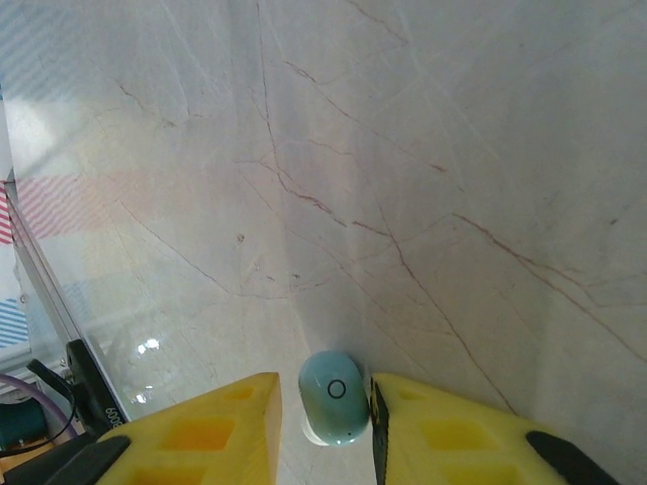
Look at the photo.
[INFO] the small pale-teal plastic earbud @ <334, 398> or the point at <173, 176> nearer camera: the small pale-teal plastic earbud @ <334, 398>
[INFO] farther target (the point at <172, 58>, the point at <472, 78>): the point at <172, 58>
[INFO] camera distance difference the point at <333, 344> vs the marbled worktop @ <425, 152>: 2.9 centimeters
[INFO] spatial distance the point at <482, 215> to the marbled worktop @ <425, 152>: 1.5 centimeters
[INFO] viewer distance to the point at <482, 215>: 6.7 centimeters
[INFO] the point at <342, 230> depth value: 9.1 centimeters
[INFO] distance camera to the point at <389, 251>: 8.3 centimeters
